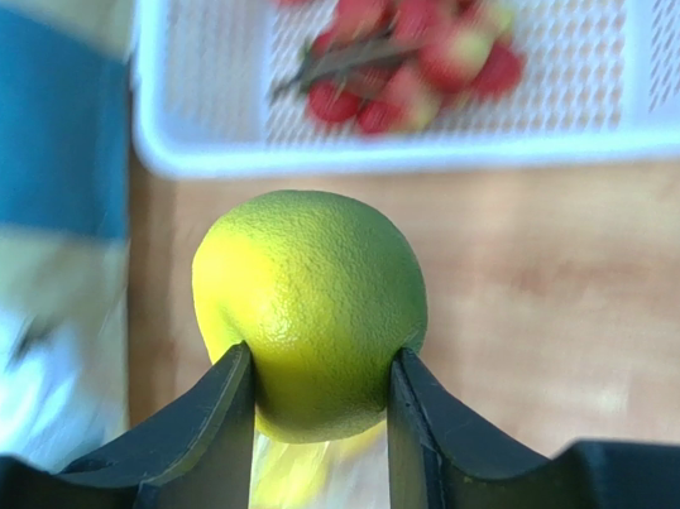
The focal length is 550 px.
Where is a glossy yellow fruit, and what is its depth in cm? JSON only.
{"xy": [307, 273], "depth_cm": 12.8}
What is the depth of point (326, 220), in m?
0.137
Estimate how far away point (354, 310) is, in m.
0.128
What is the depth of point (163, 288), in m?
0.470
